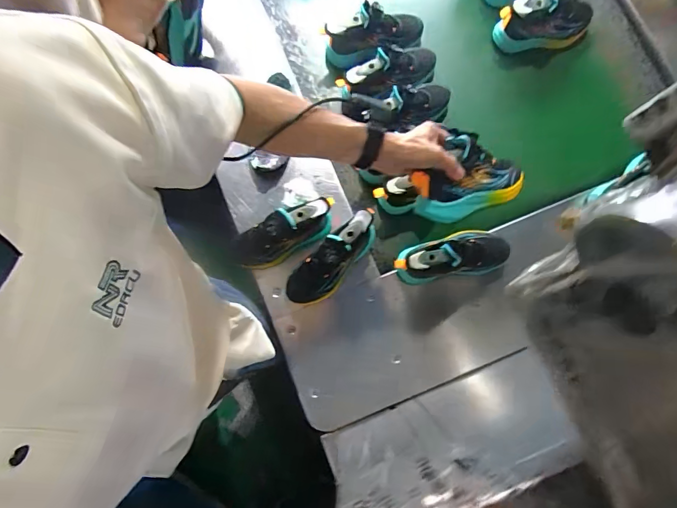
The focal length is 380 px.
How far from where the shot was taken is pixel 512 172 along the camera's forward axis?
0.617 meters

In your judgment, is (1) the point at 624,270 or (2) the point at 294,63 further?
(2) the point at 294,63

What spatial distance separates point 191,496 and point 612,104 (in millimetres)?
1660

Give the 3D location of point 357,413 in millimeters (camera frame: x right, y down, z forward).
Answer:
(36, 303, 732)

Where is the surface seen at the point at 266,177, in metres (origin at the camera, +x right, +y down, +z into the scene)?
(-0.150, -0.159, 0.798)

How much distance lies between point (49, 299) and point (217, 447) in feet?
4.659

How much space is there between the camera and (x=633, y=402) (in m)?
0.265

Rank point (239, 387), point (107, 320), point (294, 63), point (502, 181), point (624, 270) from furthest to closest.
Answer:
point (239, 387)
point (294, 63)
point (502, 181)
point (107, 320)
point (624, 270)

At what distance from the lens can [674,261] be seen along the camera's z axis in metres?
0.175

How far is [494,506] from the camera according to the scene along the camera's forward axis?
34.1 cm

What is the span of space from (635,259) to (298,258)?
598mm

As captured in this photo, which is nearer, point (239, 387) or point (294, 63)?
point (294, 63)

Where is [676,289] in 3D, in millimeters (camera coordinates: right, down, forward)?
(159, 17, 181)

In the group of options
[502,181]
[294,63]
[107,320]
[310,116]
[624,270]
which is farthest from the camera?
[294,63]

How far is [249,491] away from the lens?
1.349 m

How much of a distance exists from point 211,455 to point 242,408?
0.684ft

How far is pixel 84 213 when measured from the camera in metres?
0.224

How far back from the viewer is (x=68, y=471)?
262 mm

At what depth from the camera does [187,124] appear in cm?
30.6

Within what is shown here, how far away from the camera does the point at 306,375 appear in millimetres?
747

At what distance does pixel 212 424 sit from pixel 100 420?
4.296 ft

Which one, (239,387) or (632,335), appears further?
(239,387)

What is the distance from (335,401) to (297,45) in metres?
0.778
